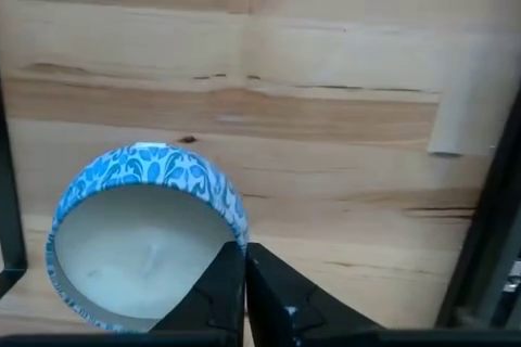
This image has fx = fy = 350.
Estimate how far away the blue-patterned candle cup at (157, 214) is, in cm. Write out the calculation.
Real size ≈ 6.6 cm
Edges: (60, 295), (216, 167)
Apparent size = √((216 − 60)² + (295 − 167)²) = 202 px
Distance = focal length × real size / apparent size = 350 × 6.6 / 202 = 11.4 cm
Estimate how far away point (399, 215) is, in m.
0.15
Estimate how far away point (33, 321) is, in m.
0.18
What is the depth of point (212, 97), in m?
0.14
